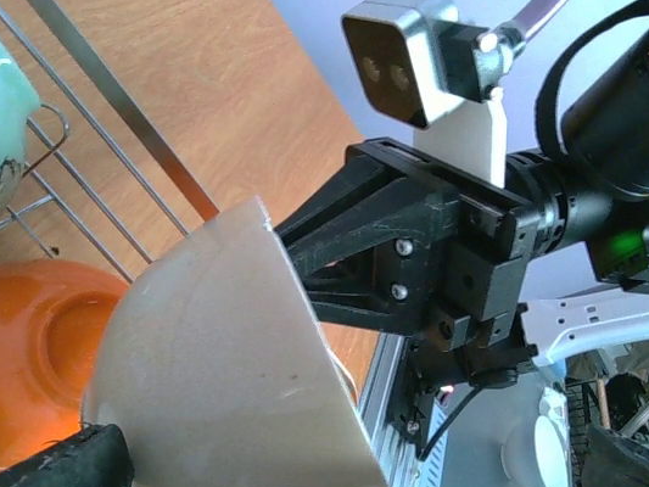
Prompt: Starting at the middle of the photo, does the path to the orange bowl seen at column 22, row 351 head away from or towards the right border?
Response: Away from.

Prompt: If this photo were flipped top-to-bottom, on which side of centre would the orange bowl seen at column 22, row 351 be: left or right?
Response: Left.

